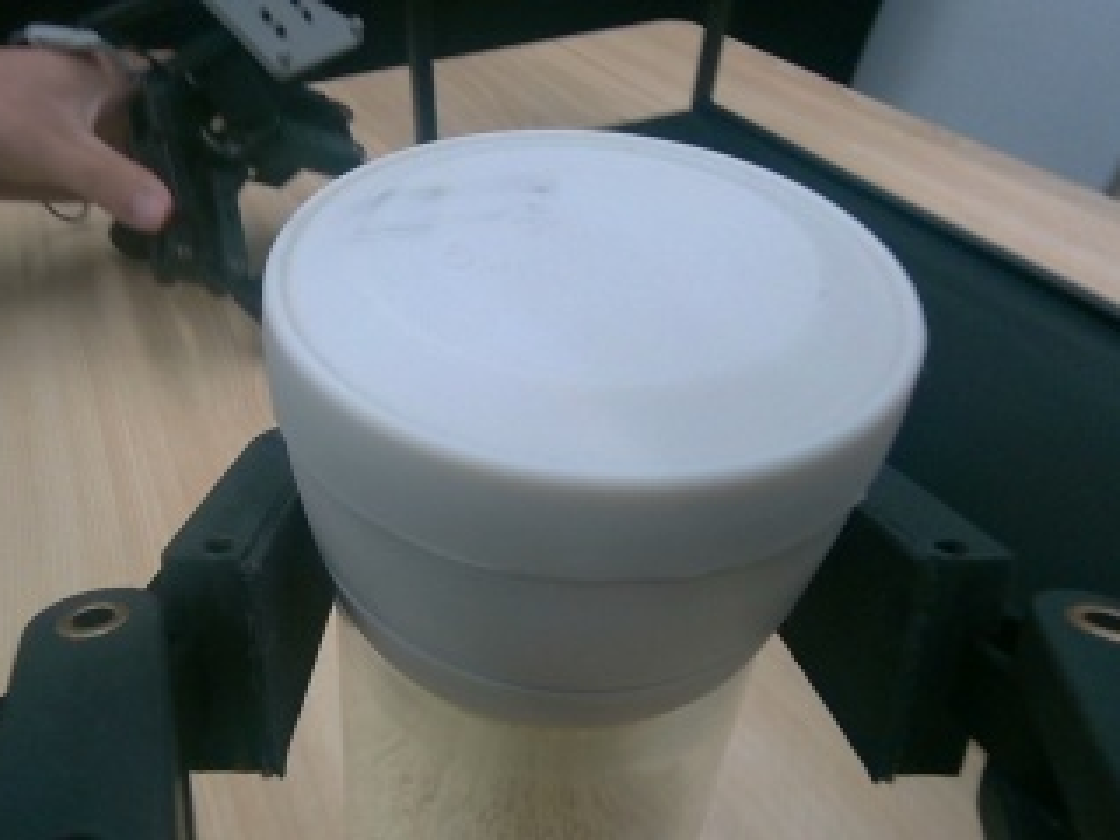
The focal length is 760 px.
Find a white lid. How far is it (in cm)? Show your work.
Pixel: (593, 330)
Edges: (281, 427), (897, 427)
Span in pixels = 897 - 281 = 616 px
True span ≈ 5.0 cm
Depth = focal length · true span / span in pixels = 760 · 5.0 / 616 = 6.2 cm
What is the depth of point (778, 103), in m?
0.521
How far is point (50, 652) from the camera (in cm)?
6.2
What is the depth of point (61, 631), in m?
0.064
